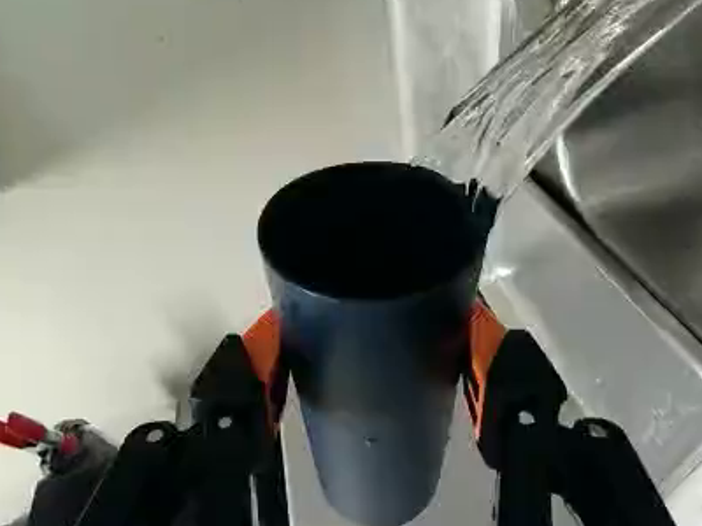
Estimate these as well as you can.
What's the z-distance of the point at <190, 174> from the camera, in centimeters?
46.5 centimeters.
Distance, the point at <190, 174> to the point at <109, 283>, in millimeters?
188 millimeters.
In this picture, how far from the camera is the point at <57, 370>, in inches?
24.3 inches.
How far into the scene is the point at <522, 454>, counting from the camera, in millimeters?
114 millimeters.
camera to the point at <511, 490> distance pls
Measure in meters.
0.105 meters.
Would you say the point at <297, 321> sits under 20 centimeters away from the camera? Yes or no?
Yes.
